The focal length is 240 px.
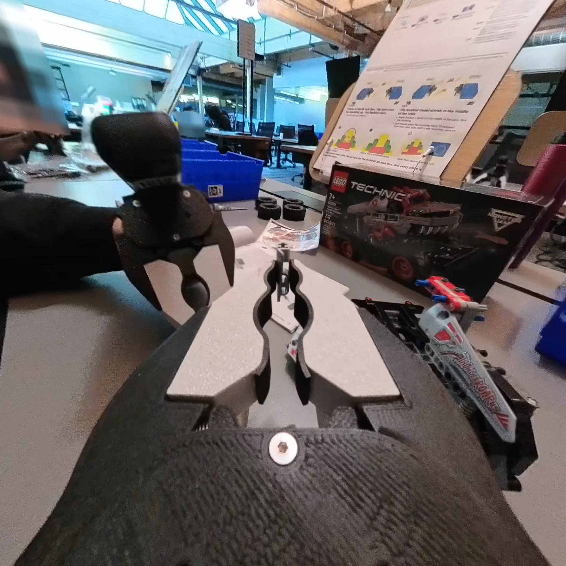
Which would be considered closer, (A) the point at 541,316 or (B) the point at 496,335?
(B) the point at 496,335

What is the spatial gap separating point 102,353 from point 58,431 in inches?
2.54

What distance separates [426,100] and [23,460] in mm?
670

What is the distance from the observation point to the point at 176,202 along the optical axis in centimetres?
20.8

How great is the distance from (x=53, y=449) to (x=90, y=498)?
15.6cm

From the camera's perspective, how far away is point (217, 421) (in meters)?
0.057

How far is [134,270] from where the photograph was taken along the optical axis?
190 millimetres

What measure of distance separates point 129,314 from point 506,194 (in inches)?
17.16

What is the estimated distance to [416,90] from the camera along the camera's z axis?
0.447 meters

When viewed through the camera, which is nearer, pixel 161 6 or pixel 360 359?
pixel 360 359

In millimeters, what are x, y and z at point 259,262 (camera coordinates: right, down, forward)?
(-36, -31, 366)

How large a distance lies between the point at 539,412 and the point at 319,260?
0.962 feet

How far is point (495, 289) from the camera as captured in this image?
37.4 centimetres

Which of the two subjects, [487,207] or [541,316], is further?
[541,316]

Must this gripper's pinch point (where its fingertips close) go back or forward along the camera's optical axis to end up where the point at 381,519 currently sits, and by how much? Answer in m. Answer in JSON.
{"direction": "back", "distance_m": 0.112}

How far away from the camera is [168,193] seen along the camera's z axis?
0.207 m

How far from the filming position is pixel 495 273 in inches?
10.56

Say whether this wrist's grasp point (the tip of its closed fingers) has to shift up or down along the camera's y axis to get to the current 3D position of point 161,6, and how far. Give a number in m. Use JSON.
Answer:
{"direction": "up", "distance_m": 5.467}

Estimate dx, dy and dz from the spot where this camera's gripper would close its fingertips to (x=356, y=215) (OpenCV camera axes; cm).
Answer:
(11.7, -9.4, 22.6)

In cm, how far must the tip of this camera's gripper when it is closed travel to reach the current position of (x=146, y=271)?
11.7

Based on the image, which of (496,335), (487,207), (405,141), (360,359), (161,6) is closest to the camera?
(360,359)

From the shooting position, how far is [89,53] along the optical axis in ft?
14.802

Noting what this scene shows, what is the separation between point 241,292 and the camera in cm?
10.2

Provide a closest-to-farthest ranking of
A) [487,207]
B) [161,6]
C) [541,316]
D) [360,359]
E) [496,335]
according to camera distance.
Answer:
[360,359] → [487,207] → [496,335] → [541,316] → [161,6]

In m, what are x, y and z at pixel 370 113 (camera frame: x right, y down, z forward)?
(0.185, -0.360, 0.505)

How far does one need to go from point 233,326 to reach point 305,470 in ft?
0.161

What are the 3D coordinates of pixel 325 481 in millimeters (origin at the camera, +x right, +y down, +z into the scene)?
(8, 38, 45)
